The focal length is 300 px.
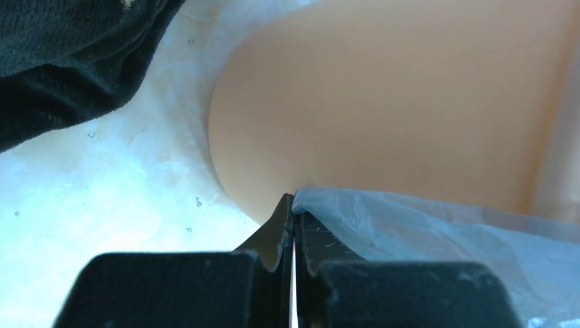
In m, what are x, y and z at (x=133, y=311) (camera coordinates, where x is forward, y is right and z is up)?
(0.030, -0.016, -0.015)

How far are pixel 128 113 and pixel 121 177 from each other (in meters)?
0.048

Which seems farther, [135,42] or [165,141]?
[165,141]

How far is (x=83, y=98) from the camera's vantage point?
18.2cm

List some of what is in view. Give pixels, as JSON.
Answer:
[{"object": "bin wall", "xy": [397, 102]}]

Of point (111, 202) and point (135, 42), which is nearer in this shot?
point (135, 42)

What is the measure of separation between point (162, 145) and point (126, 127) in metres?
0.029

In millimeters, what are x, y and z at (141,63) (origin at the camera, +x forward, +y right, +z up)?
(199, -104, 68)

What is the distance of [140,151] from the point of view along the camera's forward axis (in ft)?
0.730

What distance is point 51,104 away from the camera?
0.174 m

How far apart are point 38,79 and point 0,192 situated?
2.87 inches

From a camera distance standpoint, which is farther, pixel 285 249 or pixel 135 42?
pixel 135 42

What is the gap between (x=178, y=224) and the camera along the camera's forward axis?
0.254 m

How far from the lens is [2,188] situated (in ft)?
0.577

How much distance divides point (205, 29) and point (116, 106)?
3.69 inches

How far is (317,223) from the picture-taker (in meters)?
0.105

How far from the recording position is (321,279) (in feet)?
0.129

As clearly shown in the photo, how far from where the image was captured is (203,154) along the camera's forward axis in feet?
0.841
